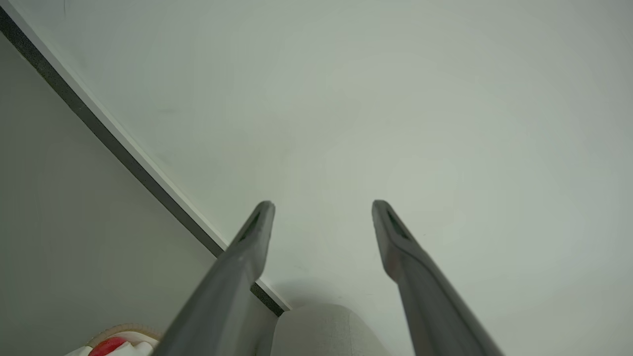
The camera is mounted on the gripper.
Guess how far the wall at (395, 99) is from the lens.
approximately 0.507 m
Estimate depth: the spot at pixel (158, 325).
approximately 0.505 m
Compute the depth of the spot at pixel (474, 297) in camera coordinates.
approximately 0.832 m
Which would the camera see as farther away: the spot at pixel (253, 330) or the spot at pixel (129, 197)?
the spot at pixel (253, 330)
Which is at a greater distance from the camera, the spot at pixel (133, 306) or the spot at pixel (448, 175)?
the spot at pixel (448, 175)
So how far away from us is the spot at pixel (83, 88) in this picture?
approximately 0.492 m
